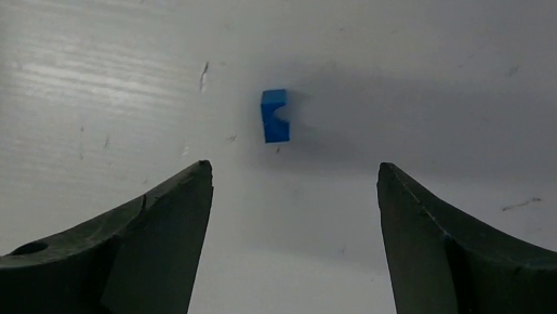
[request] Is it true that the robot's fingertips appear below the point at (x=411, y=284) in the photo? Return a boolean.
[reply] False
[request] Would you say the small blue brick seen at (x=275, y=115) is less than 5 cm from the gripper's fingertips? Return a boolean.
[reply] True
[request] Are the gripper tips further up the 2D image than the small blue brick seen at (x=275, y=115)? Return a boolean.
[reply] False
